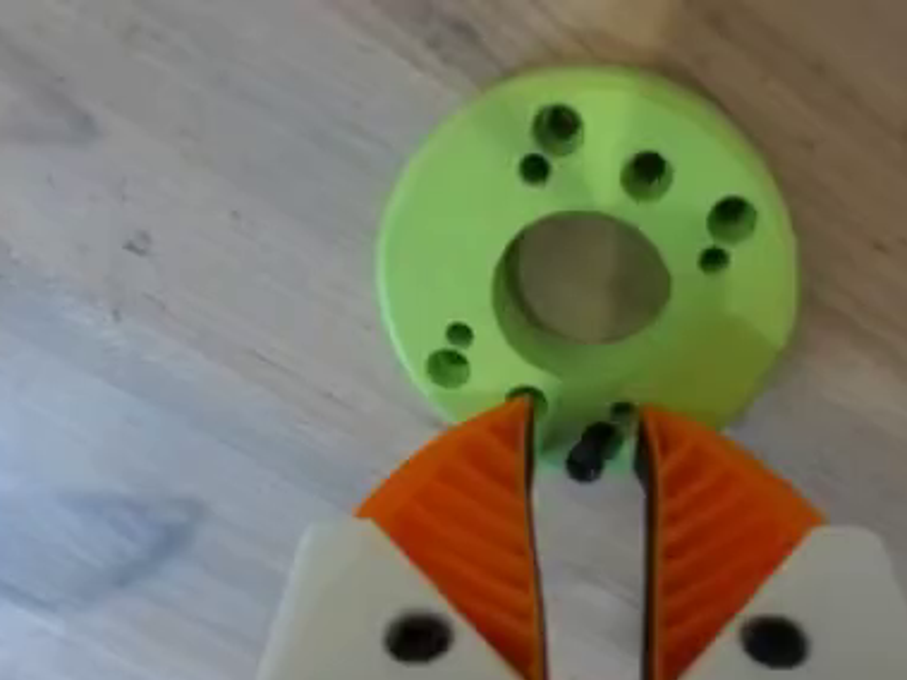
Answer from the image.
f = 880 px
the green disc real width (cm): 9
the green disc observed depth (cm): 17
